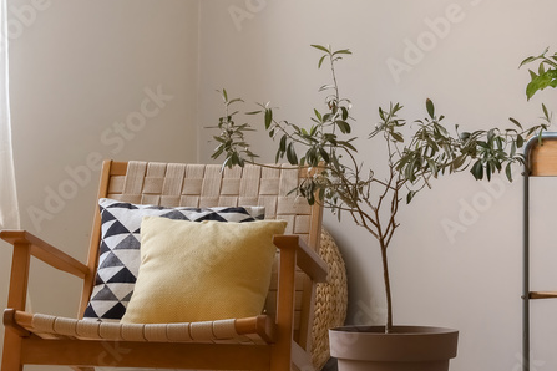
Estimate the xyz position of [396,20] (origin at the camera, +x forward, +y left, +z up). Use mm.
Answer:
(3797, -373, 519)

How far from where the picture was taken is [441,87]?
3.66m

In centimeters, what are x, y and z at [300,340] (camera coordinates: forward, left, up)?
(286, -5, -37)

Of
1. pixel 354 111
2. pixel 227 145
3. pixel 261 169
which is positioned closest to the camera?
pixel 227 145

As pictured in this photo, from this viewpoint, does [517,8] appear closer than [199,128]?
Yes

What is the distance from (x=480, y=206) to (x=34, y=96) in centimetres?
153

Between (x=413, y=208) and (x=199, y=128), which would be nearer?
(x=413, y=208)

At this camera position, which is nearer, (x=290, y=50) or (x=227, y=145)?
(x=227, y=145)

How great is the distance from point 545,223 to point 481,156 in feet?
3.22

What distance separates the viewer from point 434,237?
3.70 meters

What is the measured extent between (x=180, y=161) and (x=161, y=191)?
111 centimetres

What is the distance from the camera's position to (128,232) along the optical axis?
10.4 feet

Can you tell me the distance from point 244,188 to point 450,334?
1009 mm

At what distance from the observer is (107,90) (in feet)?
13.9

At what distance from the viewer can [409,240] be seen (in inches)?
148

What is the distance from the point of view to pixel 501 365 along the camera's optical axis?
353 cm

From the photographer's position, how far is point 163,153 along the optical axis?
4.38 metres

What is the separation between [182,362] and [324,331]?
1206 millimetres

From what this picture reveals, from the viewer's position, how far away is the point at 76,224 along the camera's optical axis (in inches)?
164

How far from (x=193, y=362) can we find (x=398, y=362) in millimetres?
514

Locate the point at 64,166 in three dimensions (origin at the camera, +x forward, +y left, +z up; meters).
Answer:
(4.13, 0.72, 0.06)

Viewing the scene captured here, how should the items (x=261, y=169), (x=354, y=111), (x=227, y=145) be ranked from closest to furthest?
(x=227, y=145) < (x=261, y=169) < (x=354, y=111)

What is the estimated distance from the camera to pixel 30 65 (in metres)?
4.05
